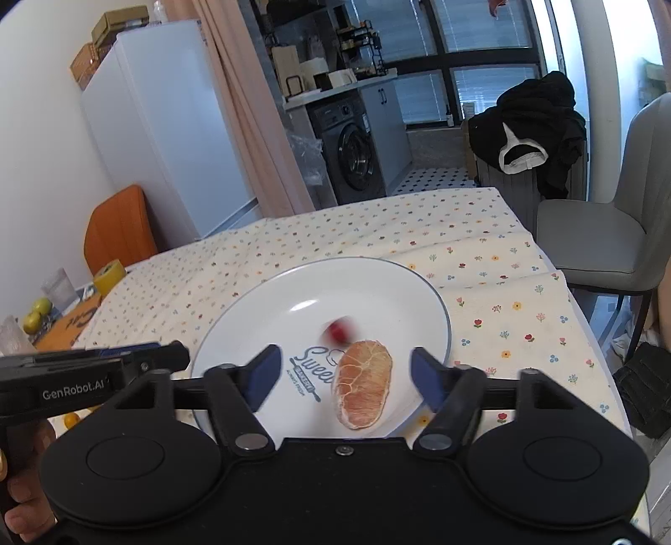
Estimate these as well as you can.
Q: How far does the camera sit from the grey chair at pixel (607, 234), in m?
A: 0.691m
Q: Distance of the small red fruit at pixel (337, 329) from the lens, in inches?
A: 10.7in
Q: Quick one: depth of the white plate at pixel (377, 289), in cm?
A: 27.6cm
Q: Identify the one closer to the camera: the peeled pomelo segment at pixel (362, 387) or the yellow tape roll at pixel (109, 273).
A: The peeled pomelo segment
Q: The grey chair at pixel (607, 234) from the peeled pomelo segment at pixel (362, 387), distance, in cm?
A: 94.6cm
